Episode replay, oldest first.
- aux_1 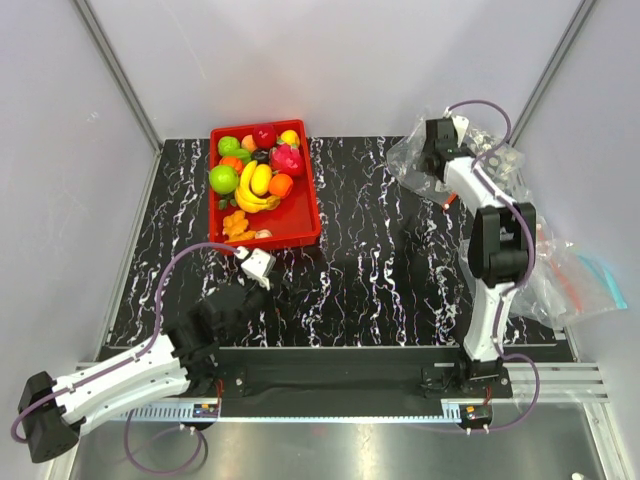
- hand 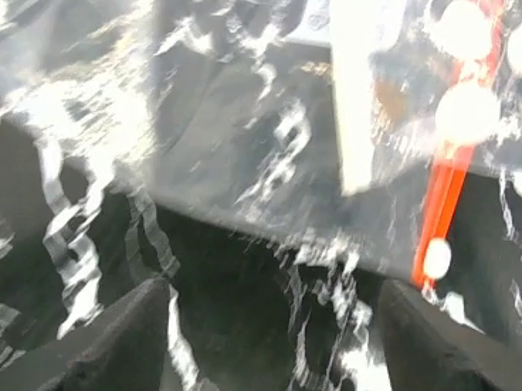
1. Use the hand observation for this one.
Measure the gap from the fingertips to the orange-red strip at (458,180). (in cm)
Estimated at 16.7cm.
